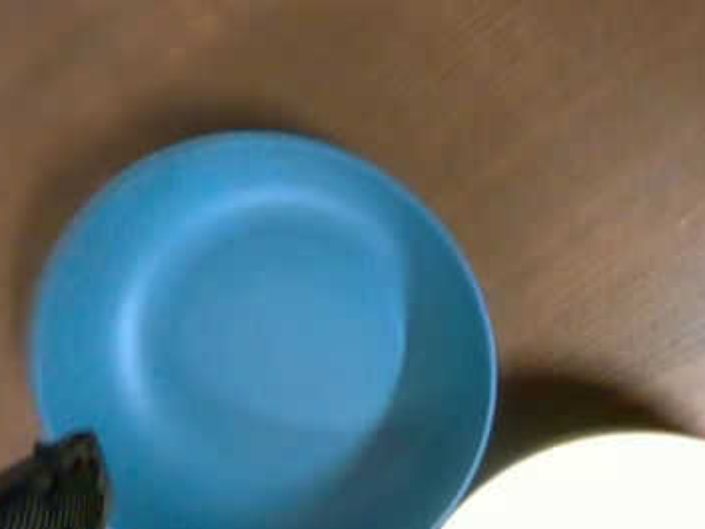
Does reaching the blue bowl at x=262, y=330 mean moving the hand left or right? Left.
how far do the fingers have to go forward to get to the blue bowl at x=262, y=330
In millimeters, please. Approximately 199mm.
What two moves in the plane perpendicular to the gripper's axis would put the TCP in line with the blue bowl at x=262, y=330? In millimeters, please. Left 79mm and down 108mm.
